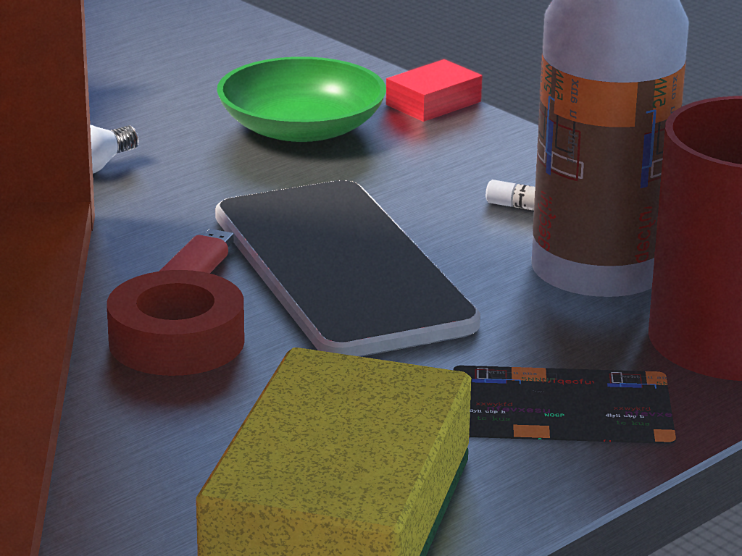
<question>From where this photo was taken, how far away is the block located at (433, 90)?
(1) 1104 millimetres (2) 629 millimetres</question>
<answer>1</answer>
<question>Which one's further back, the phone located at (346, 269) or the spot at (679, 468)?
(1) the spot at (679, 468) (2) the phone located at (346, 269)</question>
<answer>2</answer>
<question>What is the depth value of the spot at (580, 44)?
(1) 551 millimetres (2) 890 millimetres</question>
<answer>2</answer>
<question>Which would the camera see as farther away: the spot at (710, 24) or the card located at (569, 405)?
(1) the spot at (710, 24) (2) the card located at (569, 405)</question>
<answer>1</answer>
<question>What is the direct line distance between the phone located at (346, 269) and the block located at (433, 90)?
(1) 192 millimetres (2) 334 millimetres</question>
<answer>1</answer>
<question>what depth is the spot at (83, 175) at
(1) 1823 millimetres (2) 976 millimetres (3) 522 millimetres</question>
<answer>2</answer>
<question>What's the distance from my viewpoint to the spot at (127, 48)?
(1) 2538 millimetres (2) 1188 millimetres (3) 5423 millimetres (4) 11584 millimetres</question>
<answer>2</answer>
